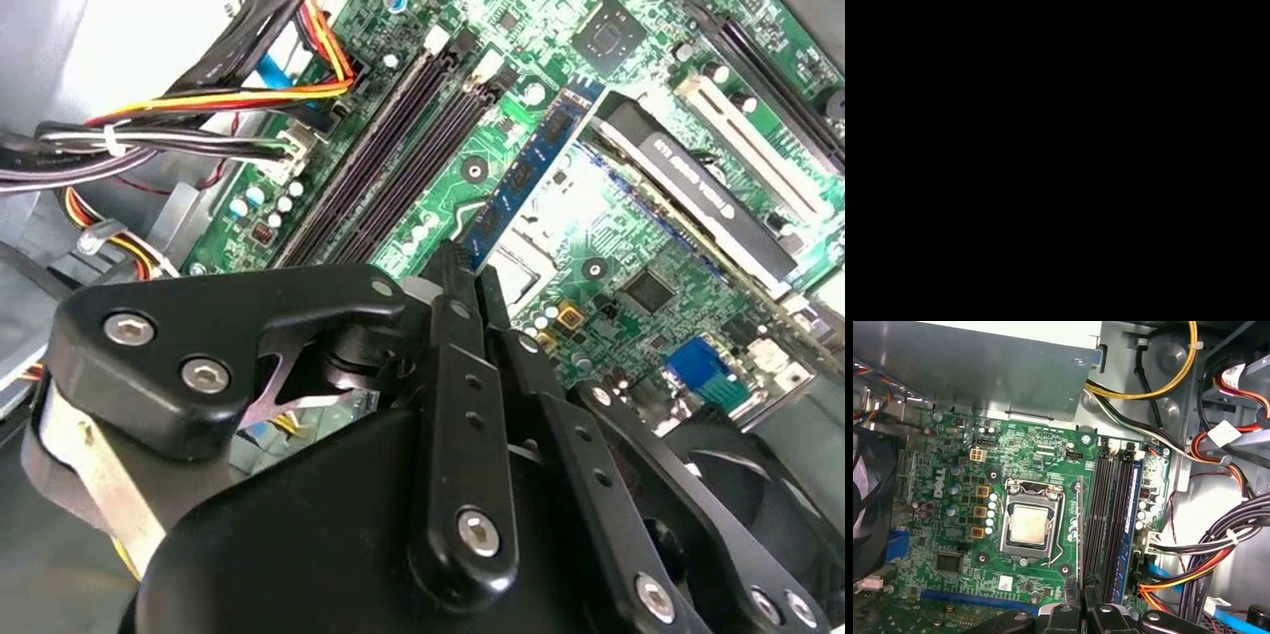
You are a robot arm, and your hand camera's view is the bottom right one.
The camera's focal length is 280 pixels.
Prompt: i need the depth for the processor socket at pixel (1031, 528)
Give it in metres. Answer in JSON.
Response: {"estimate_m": 0.239}

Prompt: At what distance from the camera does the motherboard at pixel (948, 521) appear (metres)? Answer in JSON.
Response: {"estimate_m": 0.244}

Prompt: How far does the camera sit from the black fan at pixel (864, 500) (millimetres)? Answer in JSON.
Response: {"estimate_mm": 173}

